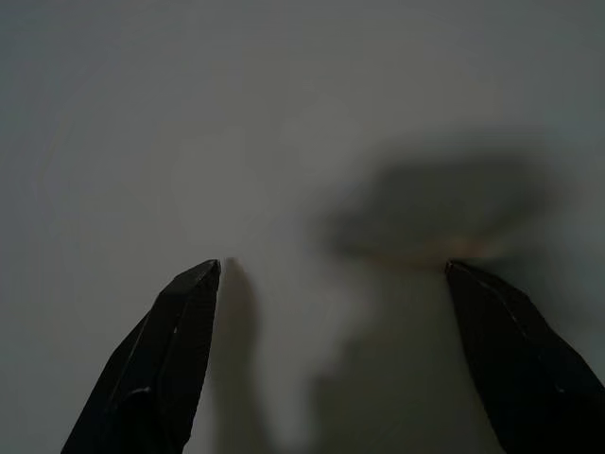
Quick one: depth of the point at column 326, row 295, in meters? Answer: 0.106
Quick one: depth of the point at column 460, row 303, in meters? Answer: 0.090
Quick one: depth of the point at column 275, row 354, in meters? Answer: 0.104
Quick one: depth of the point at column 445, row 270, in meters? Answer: 0.101
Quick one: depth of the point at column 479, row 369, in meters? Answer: 0.083
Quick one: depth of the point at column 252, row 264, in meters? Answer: 0.113
